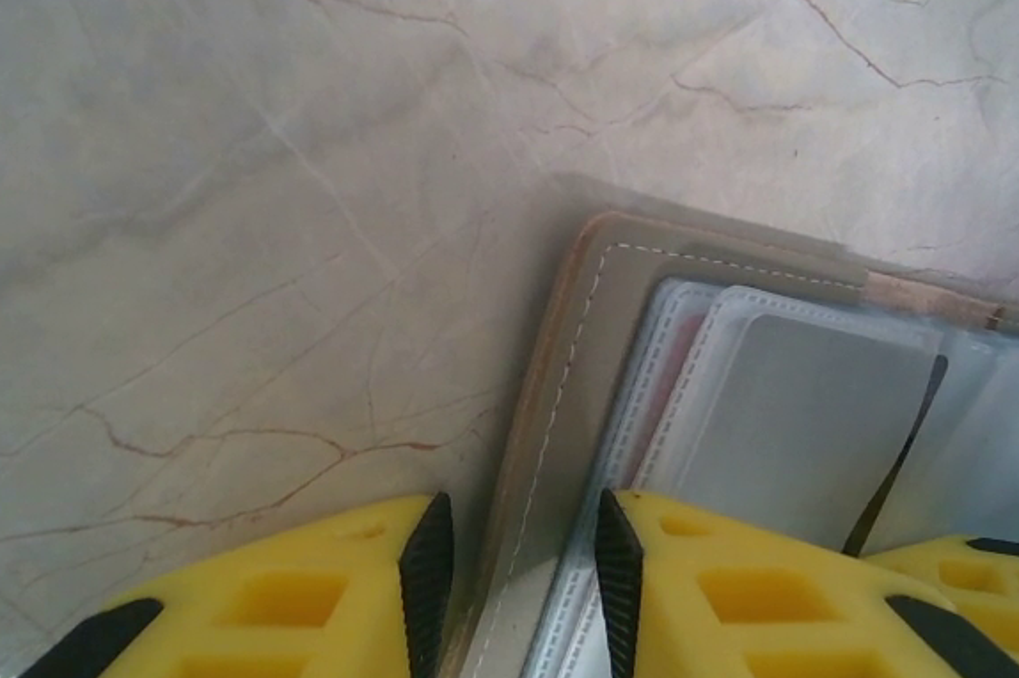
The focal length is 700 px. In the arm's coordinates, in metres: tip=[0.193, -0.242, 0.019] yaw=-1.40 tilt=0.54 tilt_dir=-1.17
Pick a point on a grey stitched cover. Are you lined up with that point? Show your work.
Grey stitched cover: pixel (574, 348)
Going straight down, the gripper lands at: (522, 526)
Gap right in the picture ≈ 0.006 m
Gap up in the picture ≈ 0.025 m
Picture right, in the arm's axes = (cos(yaw), sin(yaw)) = (cos(-1.40), sin(-1.40)) = (0.170, -0.985)
Picture up, in the arm's axes = (-sin(yaw), cos(yaw)) = (0.985, 0.170)
Move = gap right × picture right + gap up × picture up = 0.006 × (0.170, -0.985) + 0.025 × (0.985, 0.170) = (0.026, -0.002) m
New position = tip + move = (0.193, -0.242) + (0.026, -0.002) = (0.219, -0.244) m
Length of the move = √(0.026² + (-0.002)²) = 0.026 m
Lined up (within 0.02 m)? 0.026 ≥ 0.02, so no
